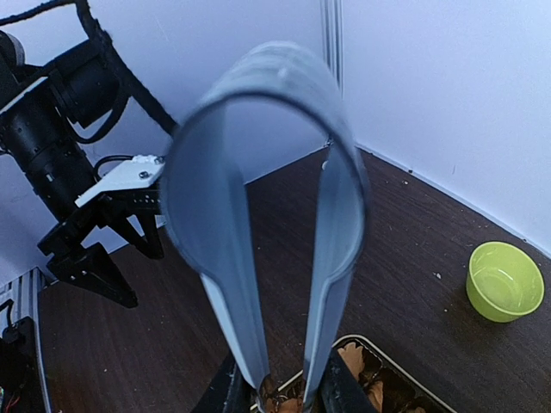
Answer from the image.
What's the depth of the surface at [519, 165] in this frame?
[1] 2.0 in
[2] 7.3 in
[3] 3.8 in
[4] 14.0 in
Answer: [4] 14.0 in
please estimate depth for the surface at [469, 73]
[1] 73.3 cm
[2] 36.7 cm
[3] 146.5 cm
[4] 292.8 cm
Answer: [2] 36.7 cm
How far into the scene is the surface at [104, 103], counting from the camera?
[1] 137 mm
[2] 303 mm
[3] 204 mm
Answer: [3] 204 mm
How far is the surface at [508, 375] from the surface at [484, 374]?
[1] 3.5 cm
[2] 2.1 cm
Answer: [1] 3.5 cm
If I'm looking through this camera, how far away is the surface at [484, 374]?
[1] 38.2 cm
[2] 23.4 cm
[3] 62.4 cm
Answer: [2] 23.4 cm
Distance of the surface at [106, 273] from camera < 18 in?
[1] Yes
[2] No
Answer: [1] Yes
